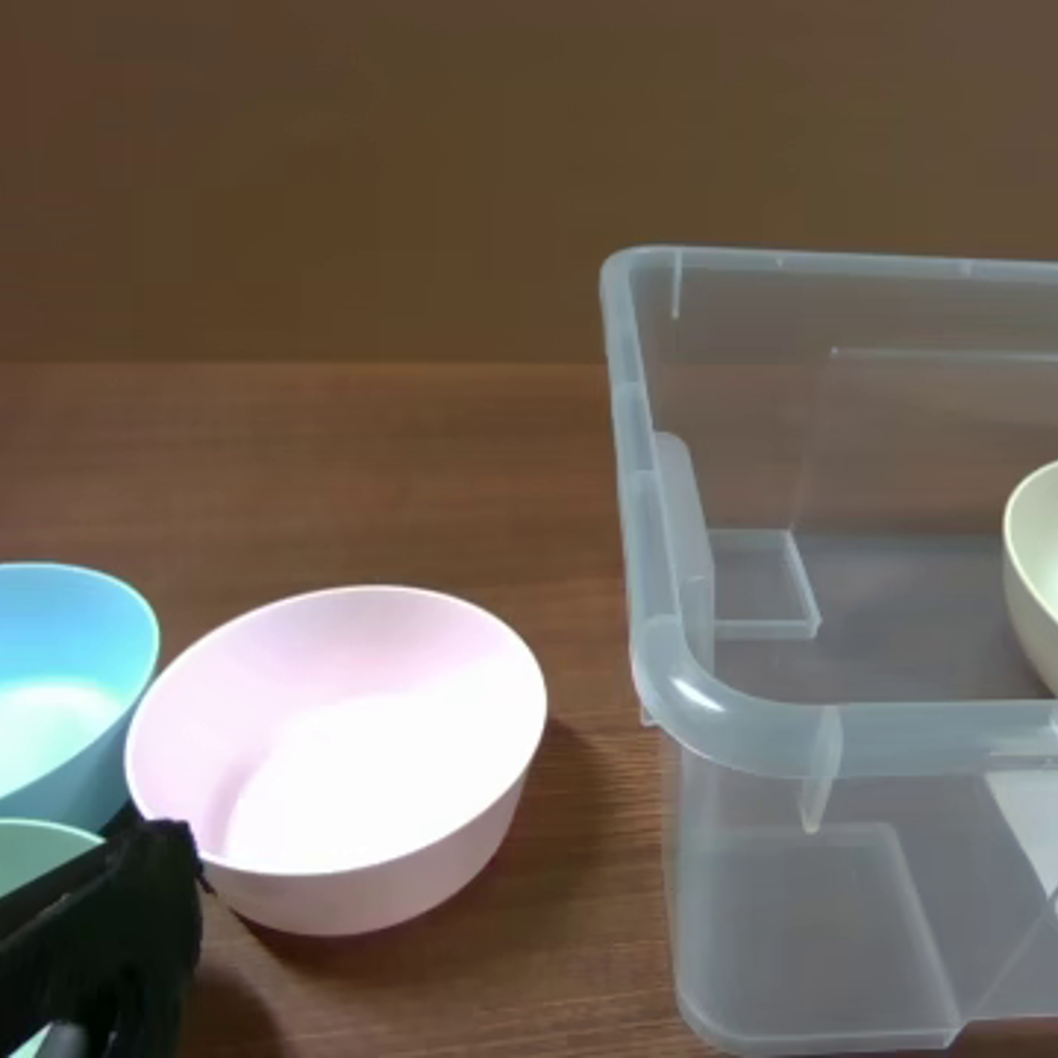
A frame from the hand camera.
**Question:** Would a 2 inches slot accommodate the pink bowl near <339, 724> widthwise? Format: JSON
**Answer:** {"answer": false}

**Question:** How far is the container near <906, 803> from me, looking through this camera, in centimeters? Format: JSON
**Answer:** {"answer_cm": 18.5}

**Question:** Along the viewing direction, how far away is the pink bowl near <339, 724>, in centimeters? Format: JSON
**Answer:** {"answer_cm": 33.0}

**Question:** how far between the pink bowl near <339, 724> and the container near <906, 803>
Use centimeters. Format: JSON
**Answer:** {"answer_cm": 21.6}

